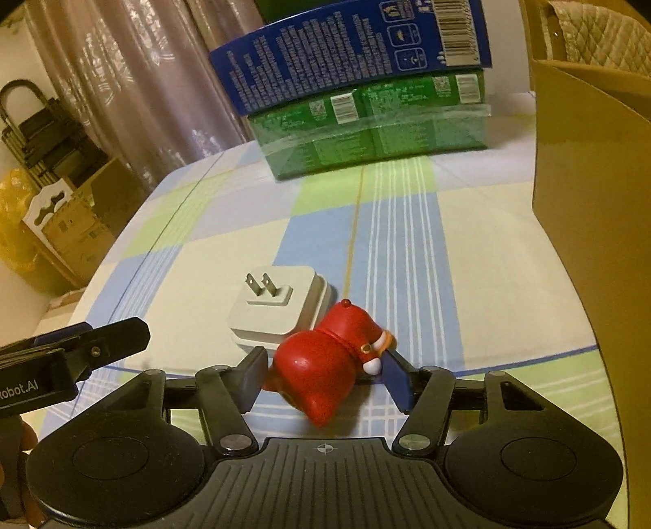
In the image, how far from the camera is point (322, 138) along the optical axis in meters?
0.310

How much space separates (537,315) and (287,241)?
21.8cm

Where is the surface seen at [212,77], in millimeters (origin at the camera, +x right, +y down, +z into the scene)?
(-497, -912, 1074)

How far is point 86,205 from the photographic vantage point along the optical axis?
0.782 m

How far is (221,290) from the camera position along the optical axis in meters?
0.267

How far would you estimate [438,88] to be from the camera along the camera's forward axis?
243 mm

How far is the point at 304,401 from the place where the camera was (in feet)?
0.467

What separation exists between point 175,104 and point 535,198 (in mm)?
1533

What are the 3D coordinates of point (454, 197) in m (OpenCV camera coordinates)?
(0.118, -0.076, 0.250)

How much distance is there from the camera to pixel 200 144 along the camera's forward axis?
1.351m

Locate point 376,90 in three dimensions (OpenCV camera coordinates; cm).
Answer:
(5.3, -19.2, 26.0)

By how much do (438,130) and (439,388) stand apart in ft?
0.942

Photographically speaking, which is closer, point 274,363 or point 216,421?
point 216,421

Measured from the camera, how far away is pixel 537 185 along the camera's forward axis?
18.7cm

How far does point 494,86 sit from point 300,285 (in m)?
0.722

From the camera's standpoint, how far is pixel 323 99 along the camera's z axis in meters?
0.277

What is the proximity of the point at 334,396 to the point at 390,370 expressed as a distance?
36mm

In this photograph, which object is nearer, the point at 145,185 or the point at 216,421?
the point at 216,421

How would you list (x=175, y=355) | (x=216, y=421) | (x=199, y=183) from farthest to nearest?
(x=199, y=183) → (x=175, y=355) → (x=216, y=421)

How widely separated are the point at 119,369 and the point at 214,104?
52.96 inches

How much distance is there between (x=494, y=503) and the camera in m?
0.035

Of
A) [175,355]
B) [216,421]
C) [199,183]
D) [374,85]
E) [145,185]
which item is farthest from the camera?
[145,185]

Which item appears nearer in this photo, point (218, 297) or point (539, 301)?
point (539, 301)
